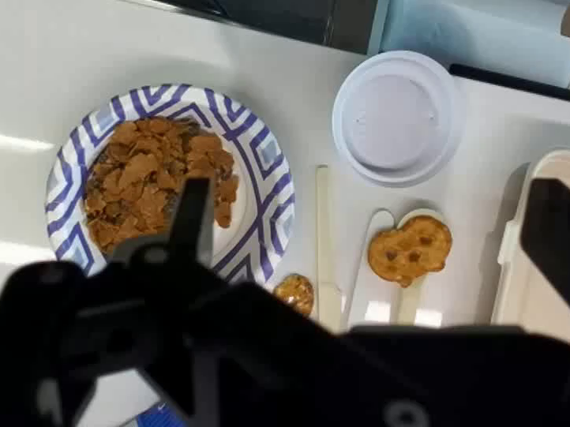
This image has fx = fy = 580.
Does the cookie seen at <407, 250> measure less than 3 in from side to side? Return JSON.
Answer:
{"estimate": true}
